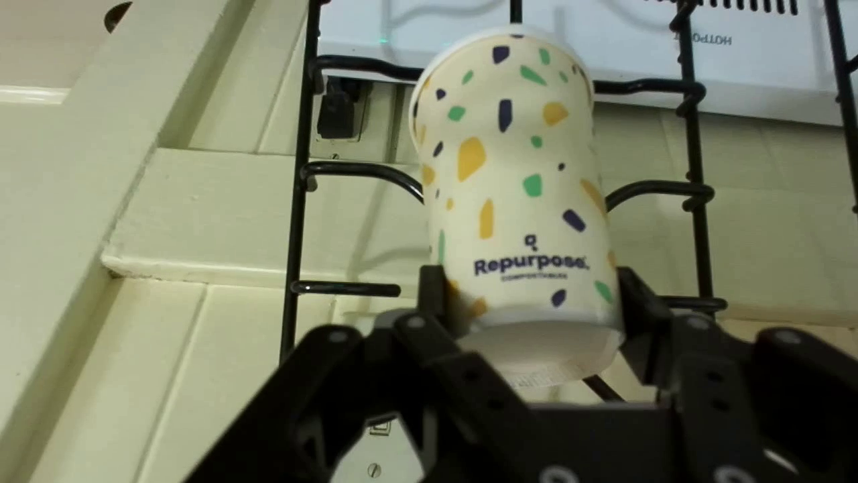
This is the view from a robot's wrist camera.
Prompt: Width across the upside-down cup located at (515, 174), please.
A) 25.3 cm
B) 5.8 cm
C) 12.1 cm
D) 2.8 cm
Response: B

Prompt: Depth of the upside-down cup located at (515, 174) from the viewer?
A) 15.5 cm
B) 8.9 cm
C) 5.2 cm
Response: A

Prompt: Give me the longest visible dimension of the upside-down cup located at (515, 174).
A) 13.0 cm
B) 8.4 cm
C) 31.2 cm
D) 20.1 cm
Response: A

Prompt: What's the 3D distance the upside-down cup located at (515, 174) to the black grate located at (295, 221)?
A) 8.4 cm
B) 14.3 cm
C) 4.9 cm
Response: B

Prompt: Depth estimate for the black grate located at (295, 221), please.
A) 5.9 cm
B) 2.8 cm
C) 25.8 cm
D) 12.3 cm
Response: C

